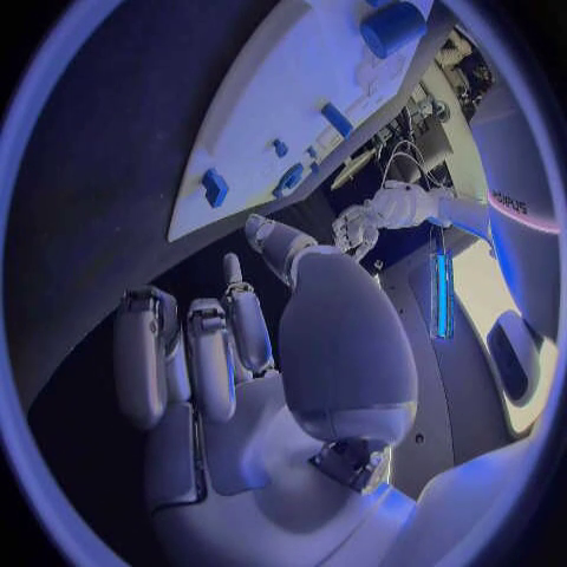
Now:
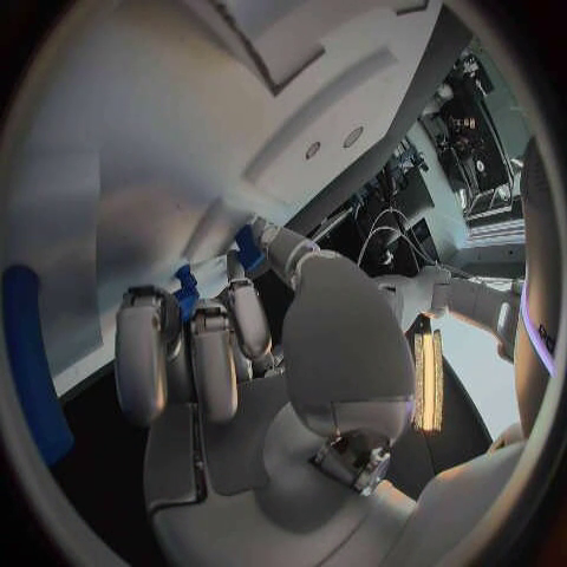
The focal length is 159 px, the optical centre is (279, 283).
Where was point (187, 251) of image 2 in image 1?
[319, 136]
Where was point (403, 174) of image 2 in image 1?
[423, 119]
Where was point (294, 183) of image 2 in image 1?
[356, 118]
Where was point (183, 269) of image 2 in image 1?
[311, 147]
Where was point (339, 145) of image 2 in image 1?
[374, 103]
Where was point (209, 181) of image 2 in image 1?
[341, 111]
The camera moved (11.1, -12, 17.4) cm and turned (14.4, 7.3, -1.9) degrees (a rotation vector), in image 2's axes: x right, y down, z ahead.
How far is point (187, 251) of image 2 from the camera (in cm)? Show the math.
Match in image 1: (319, 136)
Lens distortion: too large to triangulate
Estimated depth ≈ 10.4 cm
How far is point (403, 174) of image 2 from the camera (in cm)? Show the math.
Match in image 1: (423, 119)
Lens distortion: too large to triangulate
Estimated depth ≈ 102.2 cm
